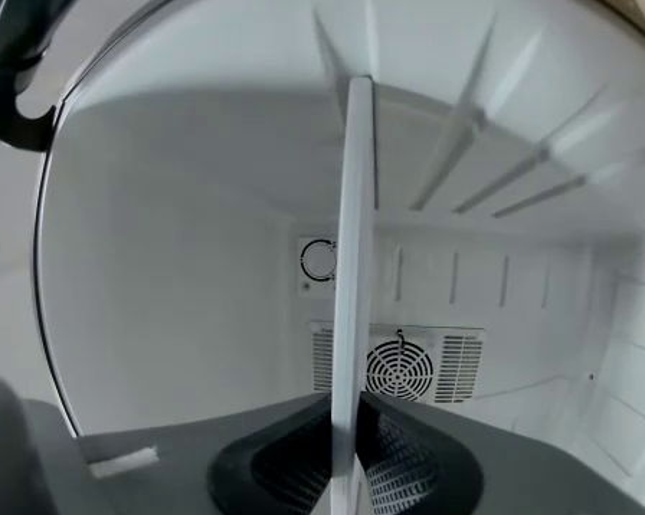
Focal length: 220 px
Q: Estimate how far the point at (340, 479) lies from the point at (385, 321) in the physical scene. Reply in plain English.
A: Roughly 16.2 cm in a straight line.
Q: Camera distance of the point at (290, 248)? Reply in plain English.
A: About 25.7 cm.
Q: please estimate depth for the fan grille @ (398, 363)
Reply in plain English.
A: Its depth is about 20.7 cm.
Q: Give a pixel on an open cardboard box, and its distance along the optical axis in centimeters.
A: I don't see the open cardboard box anywhere in the frame.
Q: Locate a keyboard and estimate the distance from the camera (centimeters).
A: I don't see any keyboard in this image.
